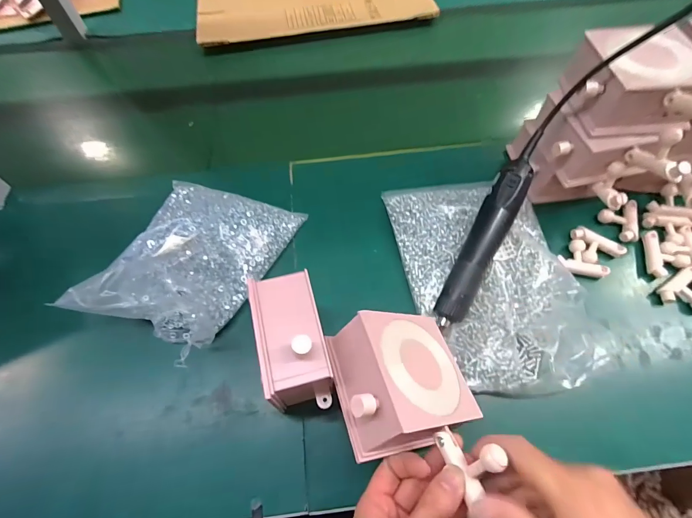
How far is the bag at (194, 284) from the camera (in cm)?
42.1
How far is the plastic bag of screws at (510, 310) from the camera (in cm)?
41.7
